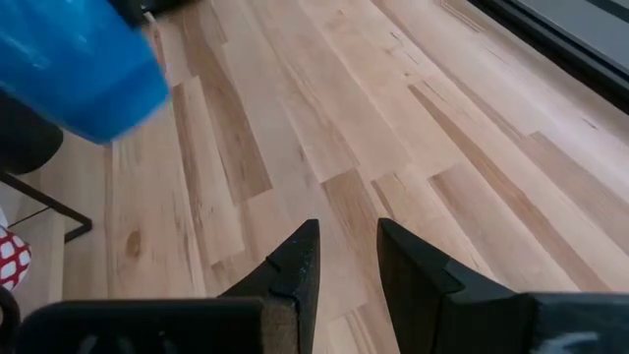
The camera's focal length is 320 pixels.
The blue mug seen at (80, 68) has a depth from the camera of 0.169 m.
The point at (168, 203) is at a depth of 0.342 m.
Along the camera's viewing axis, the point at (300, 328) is 0.064 m out.
